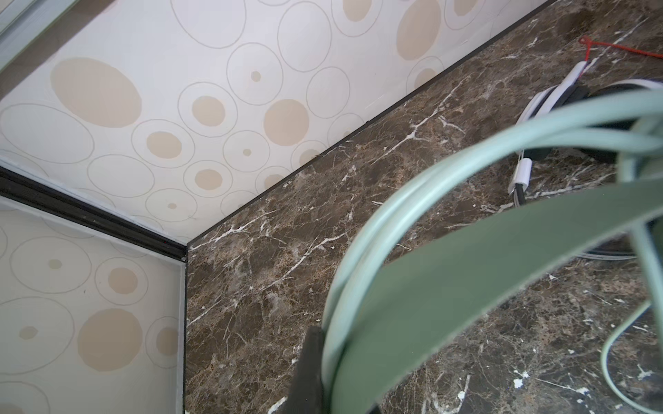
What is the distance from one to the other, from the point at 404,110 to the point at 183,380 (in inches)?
27.20

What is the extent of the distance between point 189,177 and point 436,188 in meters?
0.581

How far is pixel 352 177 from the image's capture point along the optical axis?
502 mm

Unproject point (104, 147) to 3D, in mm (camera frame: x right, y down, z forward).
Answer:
(-412, -101, 425)

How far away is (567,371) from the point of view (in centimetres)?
25.7

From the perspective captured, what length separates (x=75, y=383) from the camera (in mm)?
359

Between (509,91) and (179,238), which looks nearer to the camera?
(509,91)

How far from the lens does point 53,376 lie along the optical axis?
1.125 feet

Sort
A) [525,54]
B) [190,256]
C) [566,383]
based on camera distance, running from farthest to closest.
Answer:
1. [190,256]
2. [525,54]
3. [566,383]

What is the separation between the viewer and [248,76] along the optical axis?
434 mm

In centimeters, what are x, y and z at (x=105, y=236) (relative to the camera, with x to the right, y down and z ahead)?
(-48.8, 6.1, 50.8)

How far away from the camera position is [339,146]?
0.560 m

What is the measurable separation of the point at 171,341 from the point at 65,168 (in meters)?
0.387

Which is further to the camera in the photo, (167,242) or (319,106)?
(167,242)

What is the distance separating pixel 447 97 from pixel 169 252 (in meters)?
0.761

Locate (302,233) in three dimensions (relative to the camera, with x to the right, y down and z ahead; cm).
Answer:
(-5.5, 5.1, 48.8)

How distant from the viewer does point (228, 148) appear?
0.514 metres

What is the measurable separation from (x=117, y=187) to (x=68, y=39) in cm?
25.5

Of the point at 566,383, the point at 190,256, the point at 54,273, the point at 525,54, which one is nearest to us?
the point at 566,383

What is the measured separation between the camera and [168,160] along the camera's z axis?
1.588 feet

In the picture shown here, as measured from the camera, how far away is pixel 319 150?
602 millimetres

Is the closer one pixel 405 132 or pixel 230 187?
pixel 405 132

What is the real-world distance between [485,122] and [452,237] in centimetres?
46.7
